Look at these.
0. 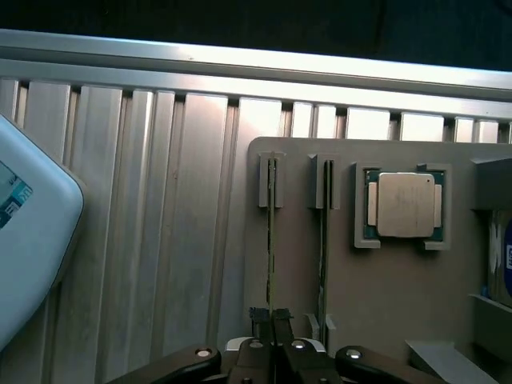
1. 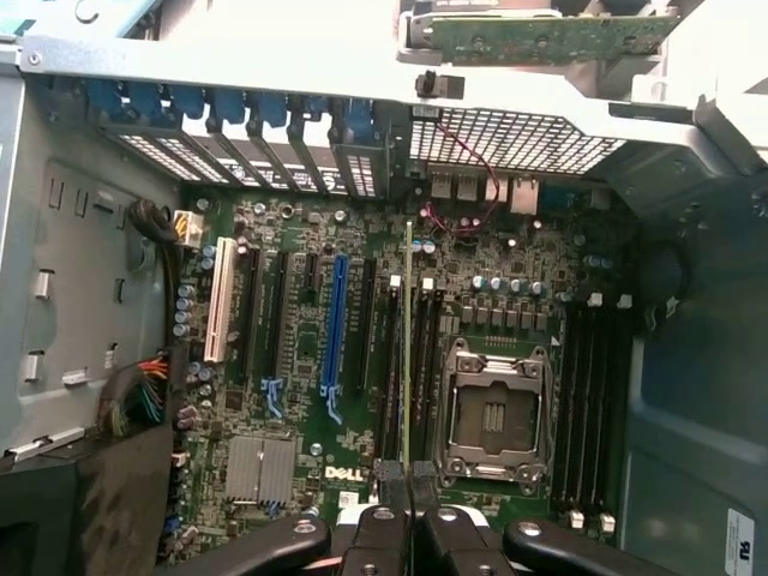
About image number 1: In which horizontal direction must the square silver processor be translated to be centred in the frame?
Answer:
Right.
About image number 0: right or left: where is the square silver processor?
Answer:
Right.
